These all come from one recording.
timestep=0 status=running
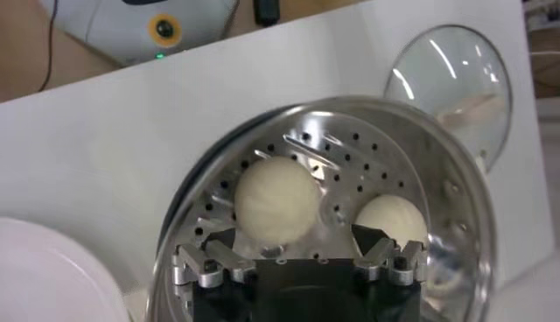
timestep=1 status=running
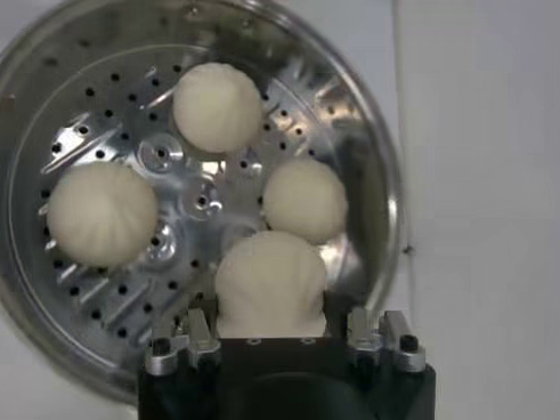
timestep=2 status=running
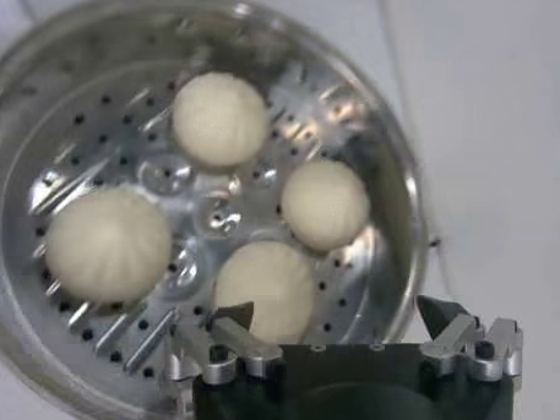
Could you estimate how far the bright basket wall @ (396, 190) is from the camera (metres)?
0.333 metres

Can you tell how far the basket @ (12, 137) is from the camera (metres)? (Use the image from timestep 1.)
0.249 metres

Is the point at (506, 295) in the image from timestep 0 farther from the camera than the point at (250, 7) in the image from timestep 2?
Yes

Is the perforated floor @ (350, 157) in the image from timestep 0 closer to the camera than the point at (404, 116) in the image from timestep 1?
Yes

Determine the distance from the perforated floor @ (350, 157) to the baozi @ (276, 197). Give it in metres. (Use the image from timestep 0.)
0.101 metres

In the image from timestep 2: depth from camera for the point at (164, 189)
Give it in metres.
0.319 metres

